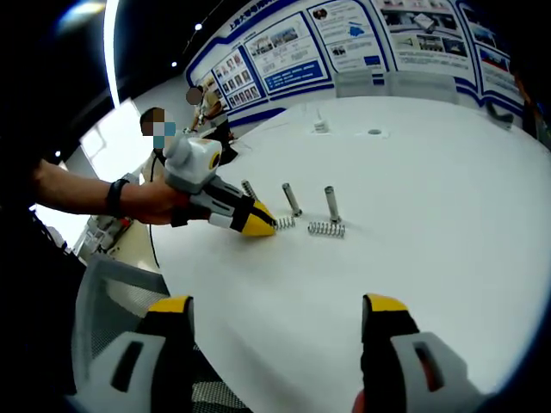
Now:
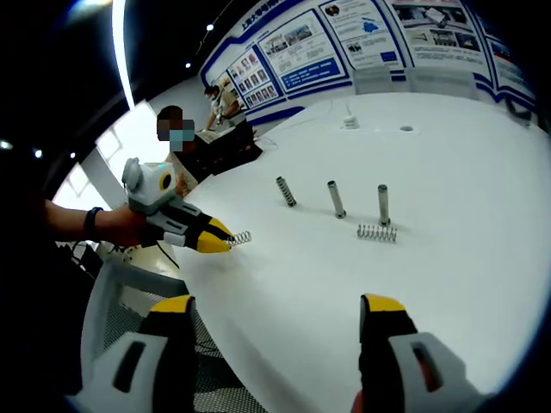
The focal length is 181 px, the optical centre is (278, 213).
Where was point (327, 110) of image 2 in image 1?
[303, 113]
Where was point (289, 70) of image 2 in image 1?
[273, 71]
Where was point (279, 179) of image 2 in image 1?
[245, 182]
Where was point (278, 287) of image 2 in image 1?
[238, 277]
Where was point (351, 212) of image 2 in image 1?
[307, 211]
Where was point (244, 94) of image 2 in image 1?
[228, 94]
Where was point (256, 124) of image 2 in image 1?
[238, 124]
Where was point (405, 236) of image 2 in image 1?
[354, 233]
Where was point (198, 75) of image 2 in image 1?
[183, 74]
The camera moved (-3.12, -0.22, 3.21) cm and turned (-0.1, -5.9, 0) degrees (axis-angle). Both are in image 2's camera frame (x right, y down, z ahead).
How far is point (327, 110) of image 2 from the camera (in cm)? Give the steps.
Match in image 1: (303, 113)
Lens distortion: too large to triangulate
Depth: about 76.6 cm
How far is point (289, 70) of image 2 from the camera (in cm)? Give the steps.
Match in image 1: (273, 71)
Lens distortion: too large to triangulate
Depth: about 204.1 cm
